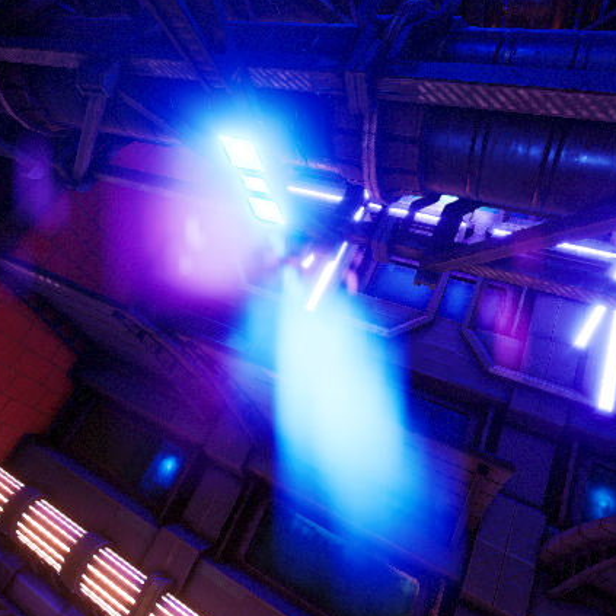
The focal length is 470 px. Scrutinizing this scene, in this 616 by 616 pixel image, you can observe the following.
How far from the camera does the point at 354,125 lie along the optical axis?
371 centimetres

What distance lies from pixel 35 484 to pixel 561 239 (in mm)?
10959

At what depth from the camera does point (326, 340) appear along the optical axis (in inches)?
406

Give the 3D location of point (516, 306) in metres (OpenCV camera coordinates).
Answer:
(4.43, -0.10, 10.29)

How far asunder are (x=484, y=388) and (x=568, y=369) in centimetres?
150

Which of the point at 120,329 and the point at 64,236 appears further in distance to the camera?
the point at 64,236

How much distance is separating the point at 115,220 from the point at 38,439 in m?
5.40

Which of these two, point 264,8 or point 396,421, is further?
point 264,8

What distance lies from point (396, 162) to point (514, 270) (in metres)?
1.49

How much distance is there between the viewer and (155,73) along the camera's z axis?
393 cm

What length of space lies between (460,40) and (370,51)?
0.91m

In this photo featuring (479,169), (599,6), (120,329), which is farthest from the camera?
(120,329)

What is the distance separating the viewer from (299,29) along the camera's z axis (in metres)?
4.00

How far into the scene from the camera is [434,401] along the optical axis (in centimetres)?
977

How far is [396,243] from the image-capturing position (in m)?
4.67

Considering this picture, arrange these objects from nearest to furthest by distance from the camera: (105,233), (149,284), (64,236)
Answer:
(64,236), (105,233), (149,284)

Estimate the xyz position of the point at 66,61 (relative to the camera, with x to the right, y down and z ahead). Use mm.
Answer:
(-2440, -2488, 4333)

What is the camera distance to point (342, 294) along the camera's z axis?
1074 cm

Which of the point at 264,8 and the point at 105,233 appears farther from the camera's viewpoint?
the point at 105,233

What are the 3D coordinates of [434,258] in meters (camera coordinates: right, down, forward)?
(1.16, -0.48, 4.35)

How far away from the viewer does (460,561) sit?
26.3ft

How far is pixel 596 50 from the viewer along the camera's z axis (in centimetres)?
310

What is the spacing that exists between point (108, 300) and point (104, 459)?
5787 mm
